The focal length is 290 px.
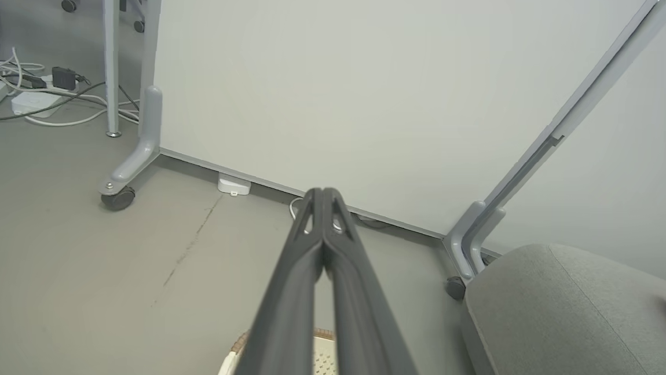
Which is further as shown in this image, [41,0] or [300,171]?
[41,0]

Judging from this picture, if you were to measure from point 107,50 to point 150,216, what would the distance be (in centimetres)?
48.3

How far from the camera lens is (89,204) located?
24.92 inches

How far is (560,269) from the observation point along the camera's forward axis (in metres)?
0.525

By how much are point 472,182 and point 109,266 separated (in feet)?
2.992

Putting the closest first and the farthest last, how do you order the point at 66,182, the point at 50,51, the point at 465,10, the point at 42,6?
the point at 465,10 < the point at 66,182 < the point at 50,51 < the point at 42,6

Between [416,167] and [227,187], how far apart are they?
1.808 ft

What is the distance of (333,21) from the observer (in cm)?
58.9

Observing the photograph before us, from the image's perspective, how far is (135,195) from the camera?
2.305 feet

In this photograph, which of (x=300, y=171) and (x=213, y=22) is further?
(x=300, y=171)

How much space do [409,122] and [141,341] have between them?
2.371 ft

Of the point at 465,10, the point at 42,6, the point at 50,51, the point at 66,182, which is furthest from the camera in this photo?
the point at 42,6

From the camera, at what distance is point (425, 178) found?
81.7cm

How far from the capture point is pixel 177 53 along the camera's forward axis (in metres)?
0.625

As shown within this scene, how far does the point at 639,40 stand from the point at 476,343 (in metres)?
0.782

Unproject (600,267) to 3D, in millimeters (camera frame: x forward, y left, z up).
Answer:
(530, -514, -154)

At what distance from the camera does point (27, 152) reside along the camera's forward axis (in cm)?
67.4

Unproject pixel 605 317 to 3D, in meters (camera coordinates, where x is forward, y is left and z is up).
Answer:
(0.434, -0.430, -0.206)

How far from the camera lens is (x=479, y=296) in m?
0.645

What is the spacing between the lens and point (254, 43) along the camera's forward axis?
2.016 feet

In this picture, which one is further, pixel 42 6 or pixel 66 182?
pixel 42 6

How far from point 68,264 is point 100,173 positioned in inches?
11.35

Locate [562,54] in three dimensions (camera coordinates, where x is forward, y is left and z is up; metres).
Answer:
(0.622, -0.530, 0.306)
